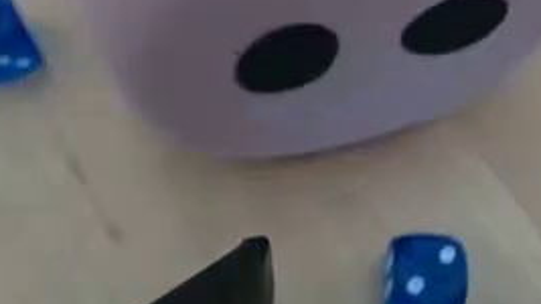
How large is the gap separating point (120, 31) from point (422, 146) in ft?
0.234

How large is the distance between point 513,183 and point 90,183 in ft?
0.284

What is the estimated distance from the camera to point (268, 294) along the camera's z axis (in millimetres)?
97

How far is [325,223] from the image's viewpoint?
13.2 cm

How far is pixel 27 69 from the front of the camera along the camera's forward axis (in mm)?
145

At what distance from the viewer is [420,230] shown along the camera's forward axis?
0.130 metres

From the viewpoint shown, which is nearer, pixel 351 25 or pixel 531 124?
pixel 351 25

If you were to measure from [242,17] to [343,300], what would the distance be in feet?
0.209

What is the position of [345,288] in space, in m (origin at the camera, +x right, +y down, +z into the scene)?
(0.015, 0.026, 0.127)

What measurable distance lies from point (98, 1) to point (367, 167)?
6.7 centimetres

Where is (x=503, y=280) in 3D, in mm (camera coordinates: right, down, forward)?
(47, 26, 126)

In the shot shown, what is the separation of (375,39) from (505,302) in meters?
0.062

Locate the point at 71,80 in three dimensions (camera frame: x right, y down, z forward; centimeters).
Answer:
(-4.1, -1.5, 14.6)

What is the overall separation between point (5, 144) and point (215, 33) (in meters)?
0.071

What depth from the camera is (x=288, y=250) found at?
130 millimetres

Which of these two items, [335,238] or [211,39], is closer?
[211,39]

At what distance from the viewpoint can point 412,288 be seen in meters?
0.117

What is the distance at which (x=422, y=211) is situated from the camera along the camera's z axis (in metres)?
0.132

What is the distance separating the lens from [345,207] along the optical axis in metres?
0.133

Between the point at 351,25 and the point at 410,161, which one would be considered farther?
the point at 410,161

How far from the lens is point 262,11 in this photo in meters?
0.085
